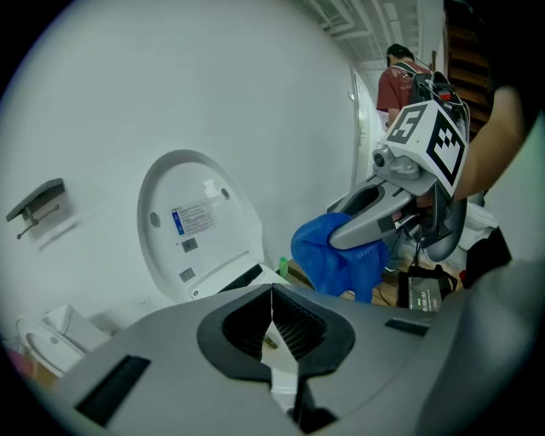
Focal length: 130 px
How far from the camera would you say the spot at pixel (356,150) is? Tell me briefly.
Roughly 161.4 cm from the viewpoint.

Figure out whether the spot at pixel (318,211) or the spot at pixel (168,207) is nearer the camera. Tell me briefly.
The spot at pixel (168,207).

In terms of depth, which comes first from the camera: the spot at pixel (307,130) or the spot at pixel (376,264)? Answer in a sentence.
The spot at pixel (376,264) is in front.

What distance separates the spot at pixel (191,134) from the camera? Tell me briefly.
About 39.4 cm.

